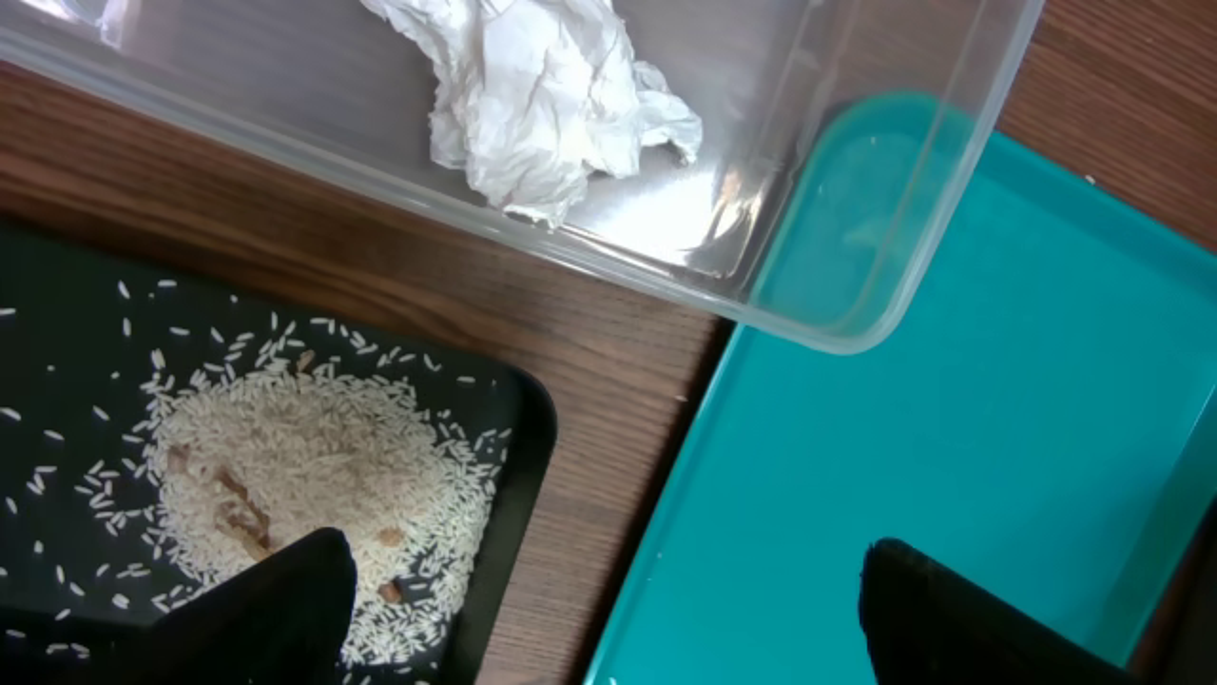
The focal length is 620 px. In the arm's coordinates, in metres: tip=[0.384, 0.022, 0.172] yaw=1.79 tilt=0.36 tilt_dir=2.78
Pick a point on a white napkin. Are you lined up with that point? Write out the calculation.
White napkin: at (552, 113)
Where the gripper would land: (523, 360)
Gap right in the image: about 0.008 m
Gap up in the image: about 0.094 m
Image right, in the arm's axes = (cos(yaw), sin(yaw)) = (cos(1.79), sin(1.79)) = (-0.217, 0.976)
Image up, in the arm's axes = (-sin(yaw), cos(yaw)) = (-0.976, -0.217)
Move = gap right * image right + gap up * image up = 0.008 * (-0.217, 0.976) + 0.094 * (-0.976, -0.217) = (-0.093, -0.013) m
New position = tip + move = (0.384, 0.022) + (-0.093, -0.013) = (0.291, 0.009) m
Distance to move = sqrt((-0.093)^2 + (-0.013)^2) = 0.094 m
Lined up (within 0.02 m)? 0.094 >= 0.02, so no
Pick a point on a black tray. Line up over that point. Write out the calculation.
Black tray: at (61, 333)
Where the gripper would land: (523, 360)
Gap right in the image: about -0.171 m
Gap up in the image: about 0.015 m
Image right, in the arm's axes = (cos(yaw), sin(yaw)) = (cos(1.79), sin(1.79)) = (-0.217, 0.976)
Image up, in the arm's axes = (-sin(yaw), cos(yaw)) = (-0.976, -0.217)
Move = gap right * image right + gap up * image up = -0.171 * (-0.217, 0.976) + 0.015 * (-0.976, -0.217) = (0.022, -0.170) m
New position = tip + move = (0.384, 0.022) + (0.022, -0.170) = (0.406, -0.148) m
Distance to move = sqrt(0.022^2 + (-0.170)^2) = 0.171 m
Already lined up (within 0.02 m)? 0.171 >= 0.02, so no
